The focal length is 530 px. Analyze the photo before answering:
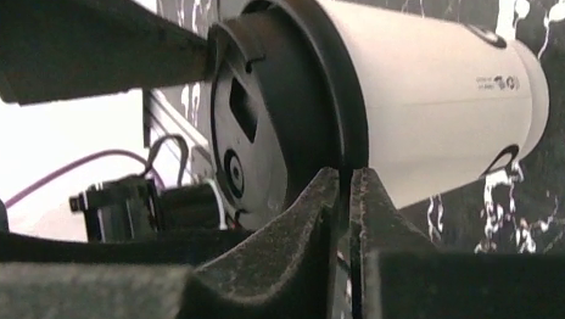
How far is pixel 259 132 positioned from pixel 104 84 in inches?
2.51

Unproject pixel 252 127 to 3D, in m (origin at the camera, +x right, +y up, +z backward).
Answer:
(-0.009, 0.010, -0.171)

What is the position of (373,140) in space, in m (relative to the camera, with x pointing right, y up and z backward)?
(0.027, 0.006, -0.156)

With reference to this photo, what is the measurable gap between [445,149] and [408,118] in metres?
0.022

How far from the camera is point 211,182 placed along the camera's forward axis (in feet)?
1.862

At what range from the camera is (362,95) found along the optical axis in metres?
0.150

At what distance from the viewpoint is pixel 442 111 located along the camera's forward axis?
0.168 m

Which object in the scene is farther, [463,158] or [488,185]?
[488,185]

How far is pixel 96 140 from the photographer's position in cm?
79.2

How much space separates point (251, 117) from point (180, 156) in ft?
1.514

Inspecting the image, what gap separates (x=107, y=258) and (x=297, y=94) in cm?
6.3

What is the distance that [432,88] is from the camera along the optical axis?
0.546 ft

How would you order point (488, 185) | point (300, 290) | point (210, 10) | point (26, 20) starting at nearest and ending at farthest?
1. point (300, 290)
2. point (26, 20)
3. point (488, 185)
4. point (210, 10)

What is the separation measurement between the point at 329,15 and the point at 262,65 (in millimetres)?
26

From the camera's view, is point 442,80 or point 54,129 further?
point 54,129

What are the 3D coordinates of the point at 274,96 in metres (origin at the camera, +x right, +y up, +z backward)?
(-0.002, 0.018, -0.150)

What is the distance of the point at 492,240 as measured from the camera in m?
0.245

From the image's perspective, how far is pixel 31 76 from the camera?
178 mm

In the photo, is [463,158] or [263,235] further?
[463,158]

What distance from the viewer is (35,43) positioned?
0.542 ft

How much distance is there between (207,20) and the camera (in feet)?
1.806

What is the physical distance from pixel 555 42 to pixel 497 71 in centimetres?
3.8

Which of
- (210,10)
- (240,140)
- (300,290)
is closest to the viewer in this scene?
(300,290)
